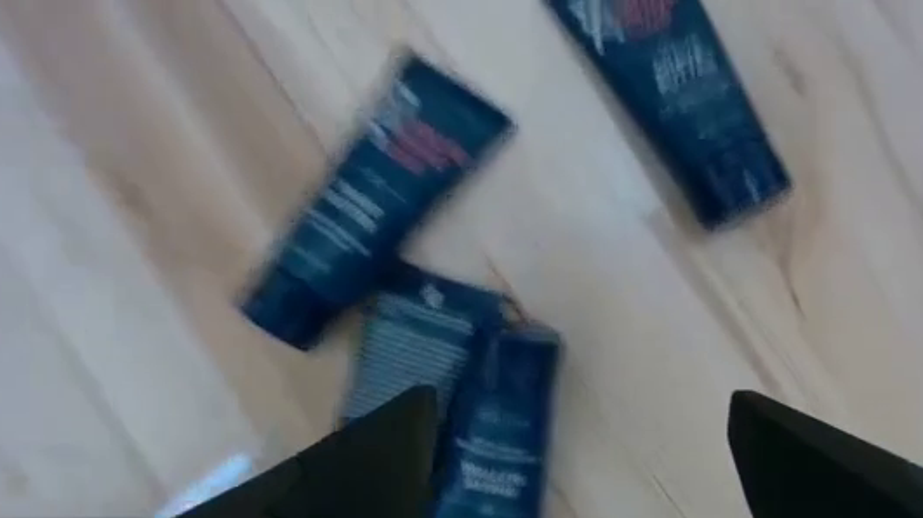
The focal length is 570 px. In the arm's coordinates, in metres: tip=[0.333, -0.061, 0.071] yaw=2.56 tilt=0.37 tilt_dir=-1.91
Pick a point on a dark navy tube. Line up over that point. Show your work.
Dark navy tube: at (647, 40)
Spot straight below the gripper: (586, 371)
Gap right in the image ≈ 0.019 m
Gap up in the image ≈ 0.106 m
Image right, in the arm's axes = (cos(yaw), sin(yaw)) = (cos(2.56), sin(2.56)) = (-0.836, 0.549)
Image up, in the arm's axes = (-sin(yaw), cos(yaw)) = (-0.549, -0.836)
Move = gap right * image right + gap up * image up = 0.019 * (-0.836, 0.549) + 0.106 * (-0.549, -0.836) = (-0.074, -0.078) m
Target = tip + move = (0.333, -0.061) + (-0.074, -0.078) = (0.259, -0.139) m
Distance to move = sqrt((-0.074)^2 + (-0.078)^2) = 0.108 m
Lined up already (within 0.02 m)? 0.108 >= 0.02, so no
